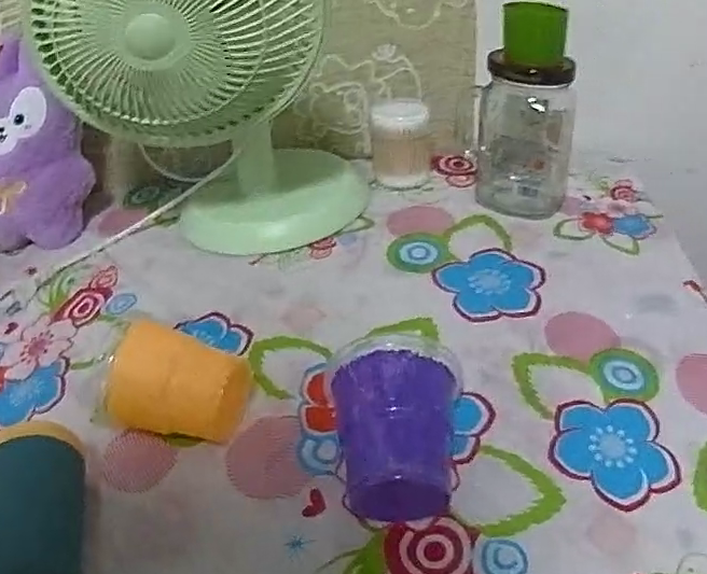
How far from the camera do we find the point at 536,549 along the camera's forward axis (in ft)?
1.031

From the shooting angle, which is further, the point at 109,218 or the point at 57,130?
the point at 109,218

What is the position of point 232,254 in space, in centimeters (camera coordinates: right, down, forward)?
(-10.3, -3.0, 56.6)

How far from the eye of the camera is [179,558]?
33.0cm

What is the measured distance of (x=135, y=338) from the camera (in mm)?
379

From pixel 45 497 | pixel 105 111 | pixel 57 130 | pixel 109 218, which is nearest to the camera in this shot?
pixel 45 497

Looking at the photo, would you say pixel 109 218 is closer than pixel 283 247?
No

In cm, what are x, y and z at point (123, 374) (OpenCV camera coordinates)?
(-13.4, 4.5, 36.8)

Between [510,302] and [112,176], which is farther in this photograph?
[112,176]

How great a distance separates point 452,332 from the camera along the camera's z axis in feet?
1.503

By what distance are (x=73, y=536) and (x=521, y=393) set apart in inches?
11.03

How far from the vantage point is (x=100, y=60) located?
42.7 centimetres

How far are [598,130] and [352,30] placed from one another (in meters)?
0.275

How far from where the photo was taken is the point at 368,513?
329 millimetres

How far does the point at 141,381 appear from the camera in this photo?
368mm

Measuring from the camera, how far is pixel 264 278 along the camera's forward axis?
533mm

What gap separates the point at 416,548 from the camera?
32.3 centimetres

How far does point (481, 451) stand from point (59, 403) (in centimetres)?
29.6

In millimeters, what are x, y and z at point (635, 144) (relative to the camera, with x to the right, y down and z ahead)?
(301, -174, 682)

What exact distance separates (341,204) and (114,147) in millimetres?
278

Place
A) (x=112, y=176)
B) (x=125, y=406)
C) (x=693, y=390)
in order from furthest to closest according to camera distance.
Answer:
(x=112, y=176)
(x=693, y=390)
(x=125, y=406)

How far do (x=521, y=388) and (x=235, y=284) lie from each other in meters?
0.243

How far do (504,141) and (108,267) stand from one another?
0.359 meters
